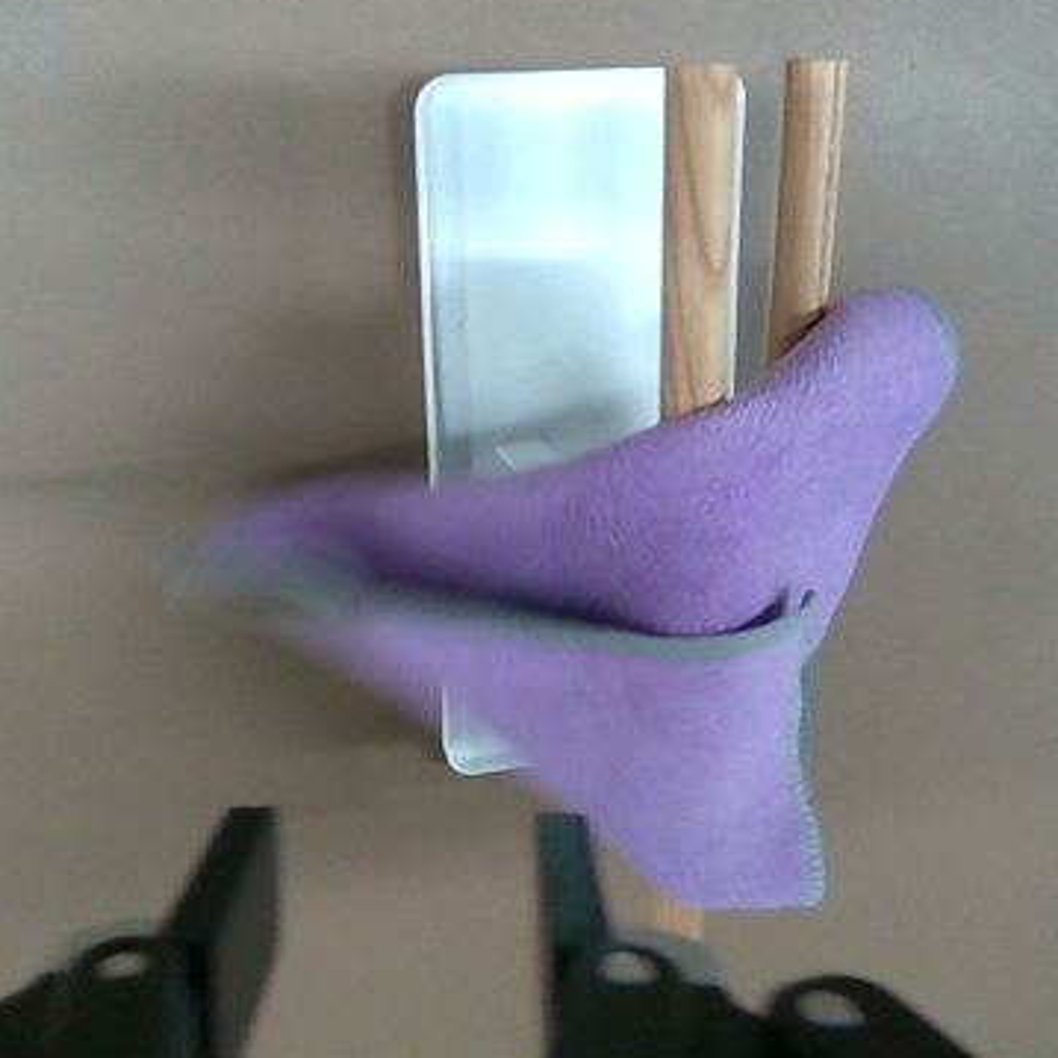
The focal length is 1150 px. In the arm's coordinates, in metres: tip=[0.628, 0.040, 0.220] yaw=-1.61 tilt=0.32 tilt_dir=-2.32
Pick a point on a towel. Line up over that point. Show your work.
Towel: pixel (658, 608)
Spot straight below the gripper: (290, 531)
Error right in the picture ~ 0.075 m
Error up in the picture ~ 0.004 m
Picture right, in the arm's axes = (cos(yaw), sin(yaw)) = (cos(-1.61), sin(-1.61)) = (-0.039, -0.999)
Picture up, in the arm's axes = (-sin(yaw), cos(yaw)) = (0.999, -0.039)
Move = error right * picture right + error up * picture up = 0.075 * (-0.039, -0.999) + 0.004 * (0.999, -0.039) = (0.001, -0.075) m
Target = tip + move = (0.628, 0.040) + (0.001, -0.075) = (0.629, -0.035) m
Length of the move = sqrt(0.001**2 + (-0.075)**2) = 0.075 m
Lined up before moving (within 0.02 m)? 0.075 >= 0.02, so no
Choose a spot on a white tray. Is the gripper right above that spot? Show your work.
White tray: pixel (540, 287)
Spot straight below the gripper: (290, 531)
Error right in the picture ~ 0.088 m
Error up in the picture ~ 0.061 m
Picture right, in the arm's axes = (cos(yaw), sin(yaw)) = (cos(-1.61), sin(-1.61)) = (-0.039, -0.999)
Picture up, in the arm's axes = (-sin(yaw), cos(yaw)) = (0.999, -0.039)
Move = error right * picture right + error up * picture up = 0.088 * (-0.039, -0.999) + 0.061 * (0.999, -0.039) = (0.058, -0.090) m
Target = tip + move = (0.628, 0.040) + (0.058, -0.090) = (0.686, -0.050) m
Length of the move = sqrt(0.058**2 + (-0.090)**2) = 0.107 m
Lined up (within 0.02 m)? 0.107 >= 0.02, so no
